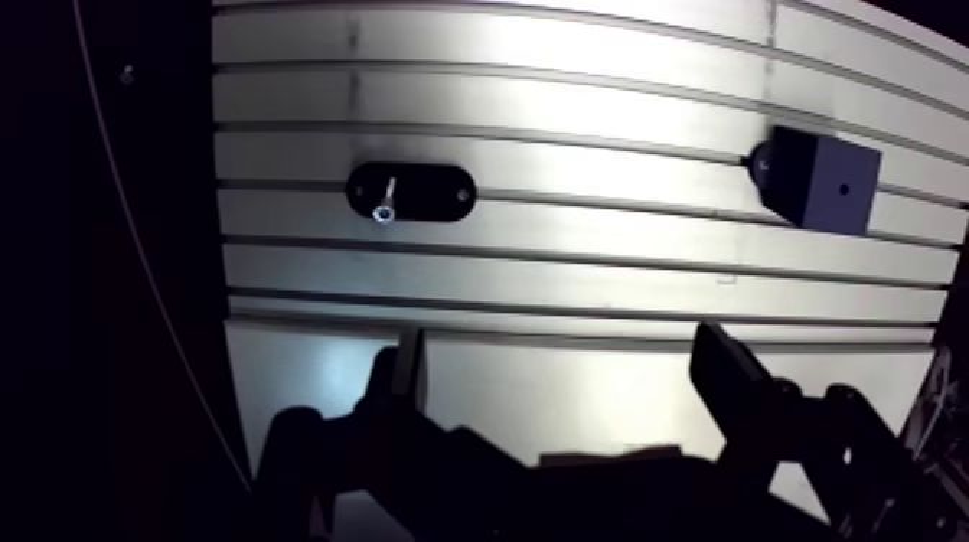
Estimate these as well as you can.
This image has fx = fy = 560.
width of the black holder ... 4.6 cm
nearer item, the blue block vs the tabletop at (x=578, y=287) ... The blue block
real length of the black holder ... 10.4 cm
the tabletop to the black holder at (x=431, y=192) dist ... 15.2 cm
